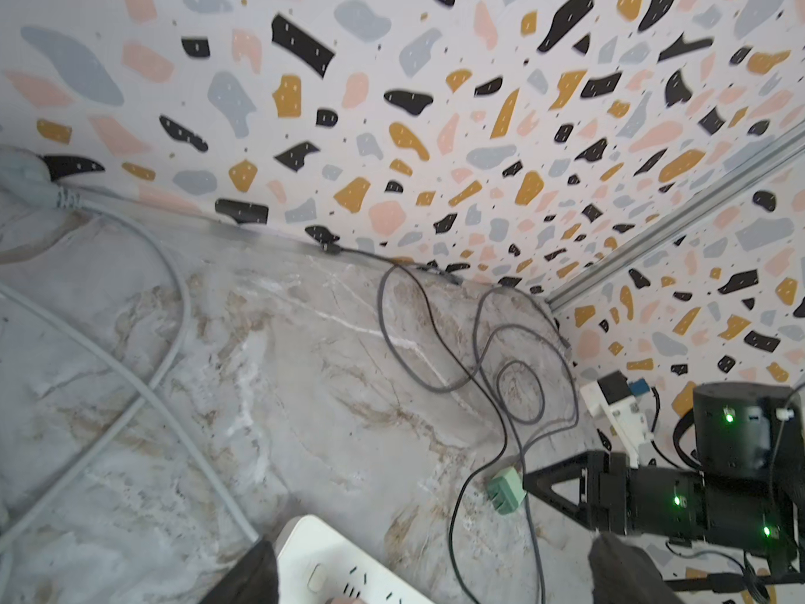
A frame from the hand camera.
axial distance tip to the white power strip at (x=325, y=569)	0.15m.
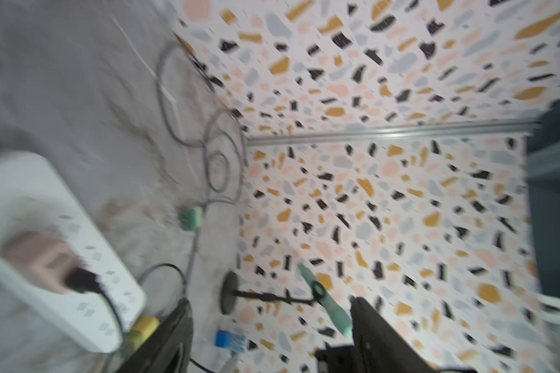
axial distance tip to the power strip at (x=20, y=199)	0.10m.
